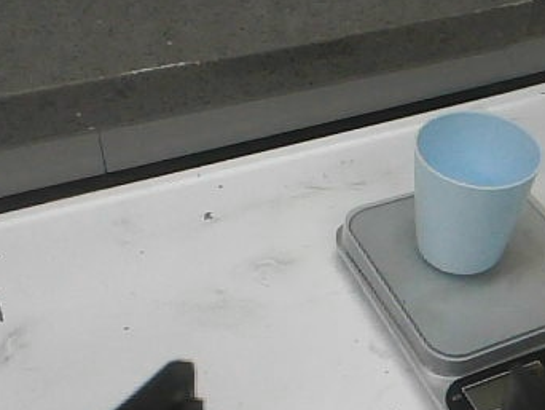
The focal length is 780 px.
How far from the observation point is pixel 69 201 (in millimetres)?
610

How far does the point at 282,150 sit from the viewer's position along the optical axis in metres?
0.656

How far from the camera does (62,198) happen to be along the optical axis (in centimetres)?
61.6

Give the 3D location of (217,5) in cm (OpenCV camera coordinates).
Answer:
(-4.3, -15.9, 64.4)

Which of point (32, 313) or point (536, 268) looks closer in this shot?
point (536, 268)

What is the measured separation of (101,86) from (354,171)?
204mm

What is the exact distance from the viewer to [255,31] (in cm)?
61.2

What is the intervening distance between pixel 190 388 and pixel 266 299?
421 millimetres

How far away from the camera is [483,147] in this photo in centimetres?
47.8

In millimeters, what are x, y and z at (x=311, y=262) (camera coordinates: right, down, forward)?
(28, 41, 553)

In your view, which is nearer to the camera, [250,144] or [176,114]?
[176,114]

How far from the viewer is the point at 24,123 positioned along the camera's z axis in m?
0.562

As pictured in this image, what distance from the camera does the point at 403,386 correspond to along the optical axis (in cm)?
46.7

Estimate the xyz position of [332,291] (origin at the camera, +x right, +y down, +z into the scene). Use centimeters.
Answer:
(4.1, 5.9, 53.2)

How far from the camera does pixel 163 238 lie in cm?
57.7

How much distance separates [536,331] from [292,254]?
0.184m

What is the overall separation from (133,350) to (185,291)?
0.188ft

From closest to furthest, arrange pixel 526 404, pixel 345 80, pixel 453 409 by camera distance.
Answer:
pixel 526 404 → pixel 453 409 → pixel 345 80

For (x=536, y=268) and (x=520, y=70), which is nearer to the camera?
(x=536, y=268)

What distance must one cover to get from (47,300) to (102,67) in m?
0.165

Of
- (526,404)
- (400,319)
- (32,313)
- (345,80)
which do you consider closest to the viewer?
(526,404)

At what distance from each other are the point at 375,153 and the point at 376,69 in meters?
0.069

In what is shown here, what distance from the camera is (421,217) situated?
0.475 m
